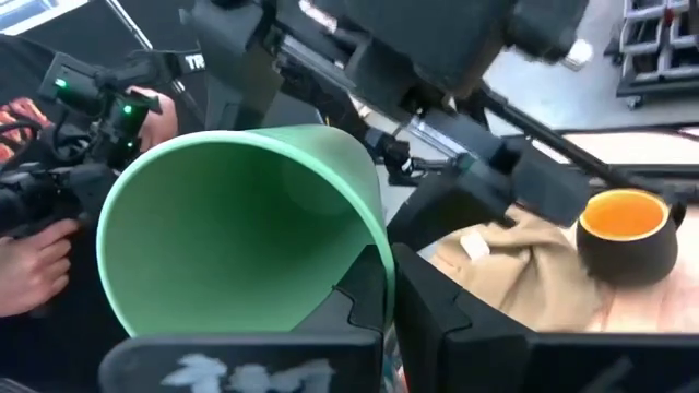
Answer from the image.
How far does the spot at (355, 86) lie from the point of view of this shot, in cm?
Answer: 14.5
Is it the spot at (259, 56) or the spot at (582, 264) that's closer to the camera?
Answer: spot at (259, 56)
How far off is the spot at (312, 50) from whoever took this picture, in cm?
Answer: 14.9
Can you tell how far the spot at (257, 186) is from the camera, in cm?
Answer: 17.7
